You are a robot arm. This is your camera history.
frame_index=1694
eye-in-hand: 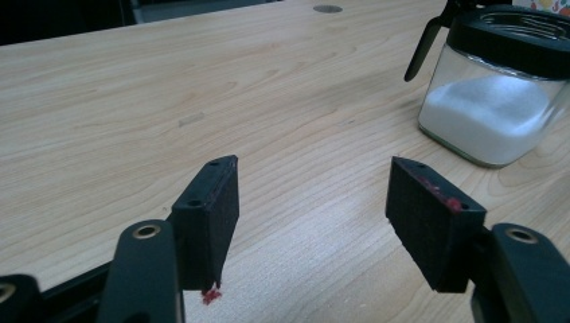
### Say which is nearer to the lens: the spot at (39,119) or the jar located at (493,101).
jar located at (493,101)

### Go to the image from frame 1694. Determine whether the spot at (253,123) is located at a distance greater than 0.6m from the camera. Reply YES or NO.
NO

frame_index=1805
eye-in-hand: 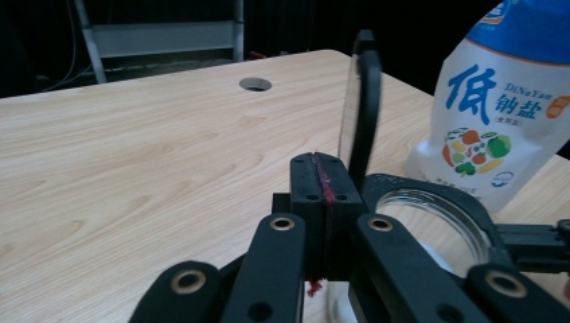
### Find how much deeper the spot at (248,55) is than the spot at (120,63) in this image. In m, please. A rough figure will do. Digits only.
0.34

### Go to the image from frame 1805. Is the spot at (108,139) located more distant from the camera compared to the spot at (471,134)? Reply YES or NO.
YES

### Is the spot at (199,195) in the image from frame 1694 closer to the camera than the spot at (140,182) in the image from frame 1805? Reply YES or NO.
YES

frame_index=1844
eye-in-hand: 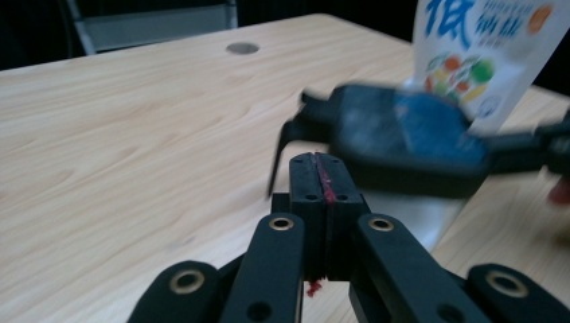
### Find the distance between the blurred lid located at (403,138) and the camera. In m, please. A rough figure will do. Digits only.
0.14

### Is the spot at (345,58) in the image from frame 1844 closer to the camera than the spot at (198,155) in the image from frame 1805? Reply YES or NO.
NO

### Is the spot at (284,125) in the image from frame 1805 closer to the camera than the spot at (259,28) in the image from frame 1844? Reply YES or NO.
YES

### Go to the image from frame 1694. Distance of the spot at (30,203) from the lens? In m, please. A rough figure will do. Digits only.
0.17

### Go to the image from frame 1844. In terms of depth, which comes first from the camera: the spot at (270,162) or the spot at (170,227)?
spot at (170,227)

